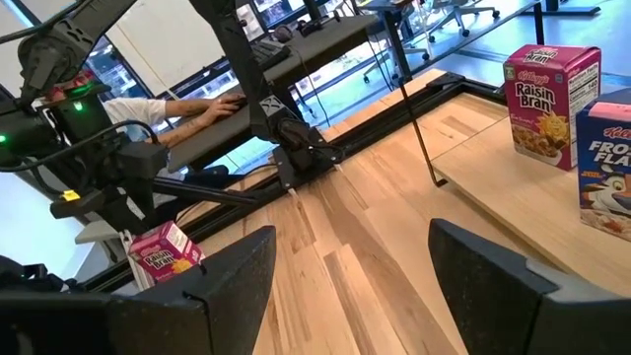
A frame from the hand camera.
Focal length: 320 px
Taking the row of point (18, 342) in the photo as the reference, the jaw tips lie above it.
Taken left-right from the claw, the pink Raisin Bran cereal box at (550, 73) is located 21.0 cm right.
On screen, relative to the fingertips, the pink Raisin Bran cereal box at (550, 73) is higher.
